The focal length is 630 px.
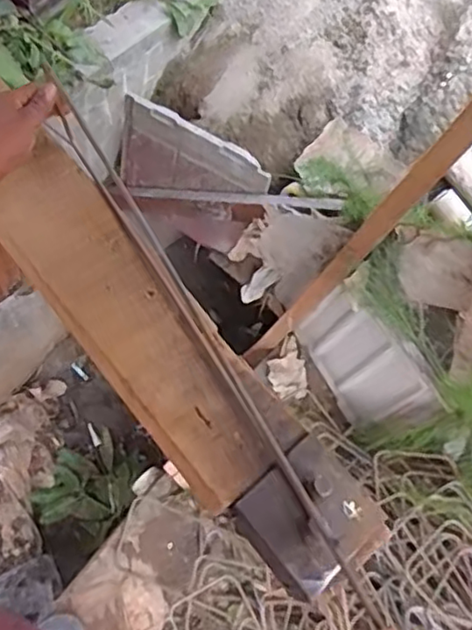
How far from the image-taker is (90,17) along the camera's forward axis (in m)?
1.353

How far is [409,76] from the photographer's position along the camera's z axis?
1.412 meters

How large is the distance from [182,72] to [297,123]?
0.353 meters

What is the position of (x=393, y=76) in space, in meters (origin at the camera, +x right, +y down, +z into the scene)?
(0.342, -0.534, 1.406)

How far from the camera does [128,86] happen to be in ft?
4.817

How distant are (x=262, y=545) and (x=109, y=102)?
1.157 metres

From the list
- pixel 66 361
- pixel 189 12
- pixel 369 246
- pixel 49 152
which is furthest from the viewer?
pixel 66 361

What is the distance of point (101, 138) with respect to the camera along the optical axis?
1.510m

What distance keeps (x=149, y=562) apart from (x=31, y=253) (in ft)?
3.038

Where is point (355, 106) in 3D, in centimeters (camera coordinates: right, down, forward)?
(25.9, -46.7, 140.0)

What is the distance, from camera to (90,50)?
4.311ft

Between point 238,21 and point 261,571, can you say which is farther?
point 238,21

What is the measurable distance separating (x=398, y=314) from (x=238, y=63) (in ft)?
2.423

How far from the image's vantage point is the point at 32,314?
5.470ft

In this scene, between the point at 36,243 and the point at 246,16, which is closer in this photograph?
the point at 36,243

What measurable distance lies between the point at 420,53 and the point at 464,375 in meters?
0.750

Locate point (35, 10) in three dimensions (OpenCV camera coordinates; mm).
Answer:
(-458, -701, 1312)

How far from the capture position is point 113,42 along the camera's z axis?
135.0cm

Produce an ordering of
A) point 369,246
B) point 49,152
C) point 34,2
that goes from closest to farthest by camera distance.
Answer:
point 49,152, point 369,246, point 34,2

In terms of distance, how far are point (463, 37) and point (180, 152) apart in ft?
2.148

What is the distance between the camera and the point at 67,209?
2.196 ft

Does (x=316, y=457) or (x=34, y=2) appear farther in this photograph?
(x=34, y=2)

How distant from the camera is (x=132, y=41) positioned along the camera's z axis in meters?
1.366
